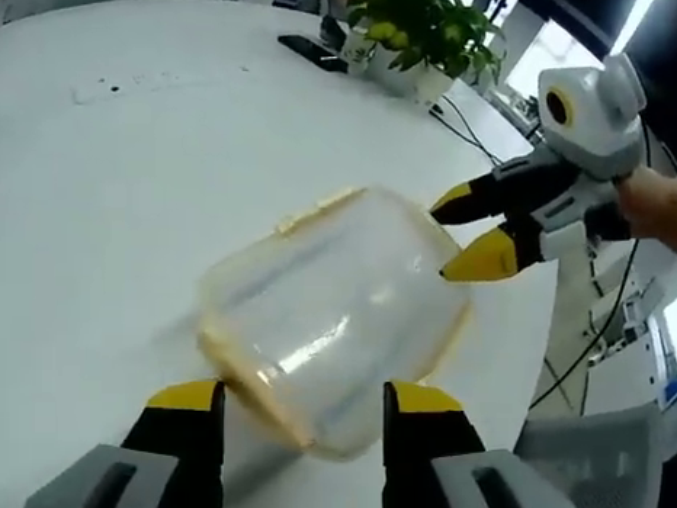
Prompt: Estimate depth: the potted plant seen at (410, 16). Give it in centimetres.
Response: 48.0 centimetres

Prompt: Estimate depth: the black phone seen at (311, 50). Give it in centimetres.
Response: 56.4 centimetres

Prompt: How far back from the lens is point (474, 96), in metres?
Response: 1.334 metres

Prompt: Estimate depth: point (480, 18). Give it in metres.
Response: 0.443 metres

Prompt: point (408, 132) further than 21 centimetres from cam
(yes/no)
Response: yes

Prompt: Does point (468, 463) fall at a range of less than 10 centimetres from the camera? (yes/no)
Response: yes

